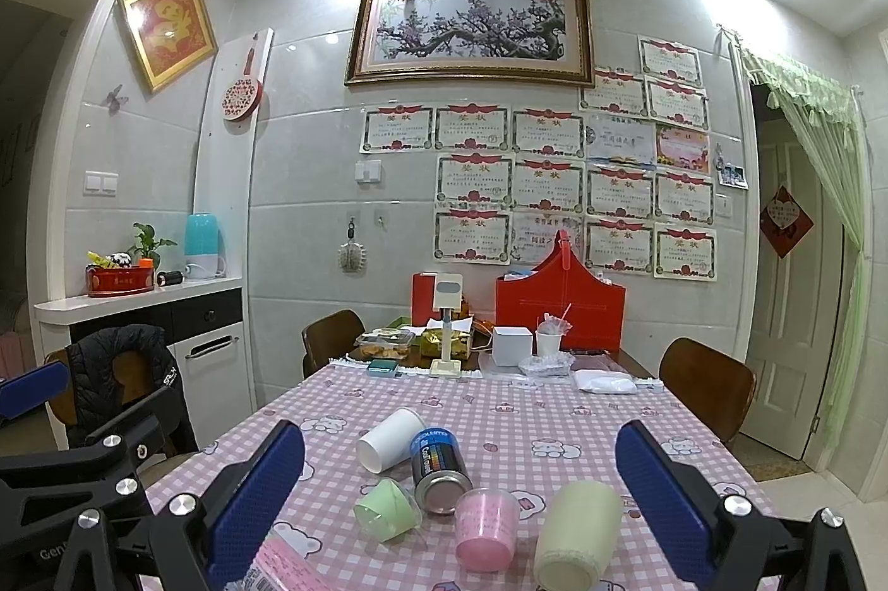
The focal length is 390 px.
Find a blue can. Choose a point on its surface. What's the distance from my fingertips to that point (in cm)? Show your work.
Where the fingertips would meet: pixel (461, 421), depth ≈ 12.9 cm
Blue can: pixel (436, 467), depth ≈ 40.0 cm
Ahead = object depth − fingertip depth = 40.0 − 12.9 = 27.1 cm
Right of the fingertips ≈ -2.4 cm
Down from the fingertips ≈ 13.1 cm
Straight-line distance = √(ahead² + right² + down²) = √(27.1² + (-2.4)² + 13.1²) = 30.2 cm
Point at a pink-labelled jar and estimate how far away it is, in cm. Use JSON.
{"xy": [486, 518], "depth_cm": 32.6}
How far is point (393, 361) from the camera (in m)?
1.000
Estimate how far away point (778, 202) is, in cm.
163.8
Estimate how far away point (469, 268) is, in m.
1.389
